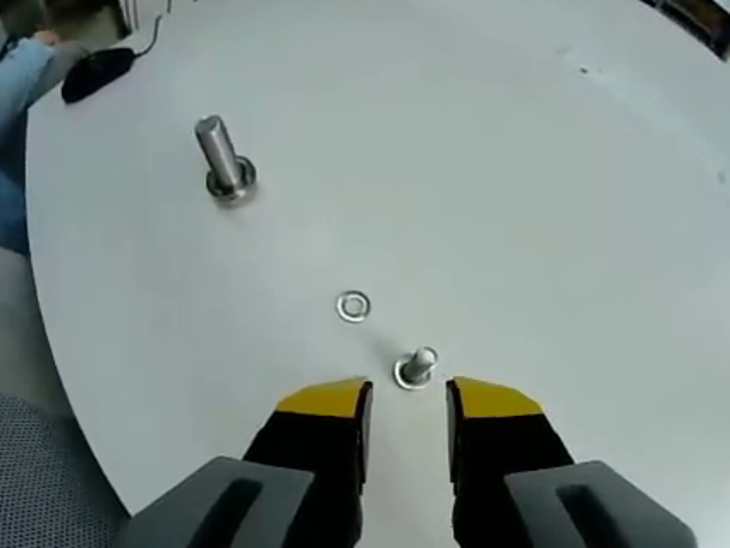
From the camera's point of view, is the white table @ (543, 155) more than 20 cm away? Yes.
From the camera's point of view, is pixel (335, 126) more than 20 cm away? Yes.
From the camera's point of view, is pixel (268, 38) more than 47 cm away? No.
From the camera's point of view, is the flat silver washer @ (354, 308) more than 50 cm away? No.
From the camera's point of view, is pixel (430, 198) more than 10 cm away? Yes.
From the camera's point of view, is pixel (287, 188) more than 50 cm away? No.
